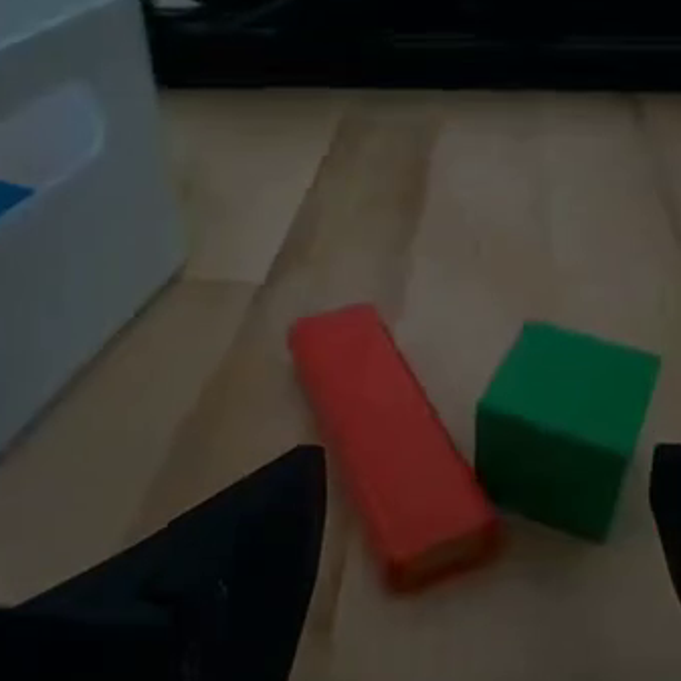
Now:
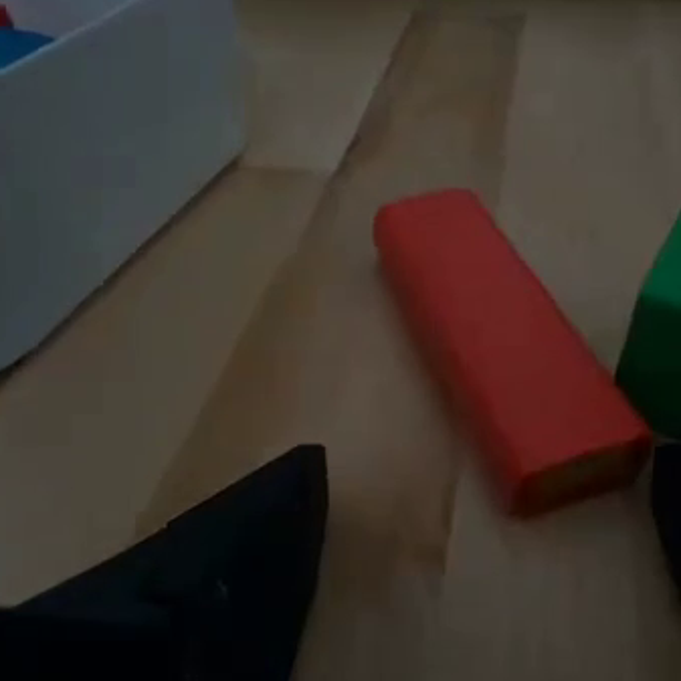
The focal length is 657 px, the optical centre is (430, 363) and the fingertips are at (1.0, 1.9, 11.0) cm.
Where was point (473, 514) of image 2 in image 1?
[360, 594]
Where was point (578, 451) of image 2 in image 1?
[438, 540]
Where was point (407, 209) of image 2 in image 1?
[315, 324]
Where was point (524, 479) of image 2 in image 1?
[395, 567]
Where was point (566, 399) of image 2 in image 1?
[431, 493]
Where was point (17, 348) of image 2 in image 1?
out of view
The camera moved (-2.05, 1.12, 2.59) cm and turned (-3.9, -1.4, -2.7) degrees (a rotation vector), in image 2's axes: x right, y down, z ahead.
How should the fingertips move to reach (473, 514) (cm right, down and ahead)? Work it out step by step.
Same point in image 1: (360, 594)
Lens distortion: small
Corrected for the turn = (360, 594) rotated by (3.9, 1.4, 2.7) degrees = (368, 541)
Parallax in x = 368 - 473 = -105 px
Pixels from centre = 368 - 430 = -62 px
Depth = (focal length · move right - pixels from centre · move ahead) / parallax = (657 · (-2.05) - (-62) · 2.59) / (-105) = (-1346.85 - (-160.58)) / (-105) = -1186.27 / (-105) = 11.3 cm
Right of the camera = (x - centre x) · depth / focal length = (473 - 430) · 11.3 / 657 = 0.7 cm
Down from the camera = (y - centre y) · depth / focal length = (514 - 363) · 11.3 / 657 = 2.6 cm
From the fingertips = (right, down, depth) - fingertips = (0.7, 2.6, 11.3) - (1.0, 1.9, 11.0) = (-0.3, 0.7, 0.3) cm
Between the fingers? yes
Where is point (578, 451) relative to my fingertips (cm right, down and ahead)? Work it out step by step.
Same point in image 1: (438, 540)
Lens distortion: small
Corrected for the turn = (438, 540) rotated by (3.9, 1.4, 2.7) degrees = (447, 493)
Parallax in x = 447 - 578 = -131 px
Pixels from centre = 447 - 430 = 17 px
Depth = (focal length · move right - pixels from centre · move ahead) / parallax = (657 · (-2.05) - 17 · 2.59) / (-131) = (-1346.85 - 44.03) / (-131) = -1390.88 / (-131) = 10.6 cm
Right of the camera = (x - centre x) · depth / focal length = (578 - 430) · 10.6 / 657 = 2.4 cm
Down from the camera = (y - centre y) · depth / focal length = (451 - 363) · 10.6 / 657 = 1.4 cm
From the fingertips = (right, down, depth) - fingertips = (2.4, 1.4, 10.6) - (1.0, 1.9, 11.0) = (1.4, -0.5, -0.4) cm
Between the fingers? yes
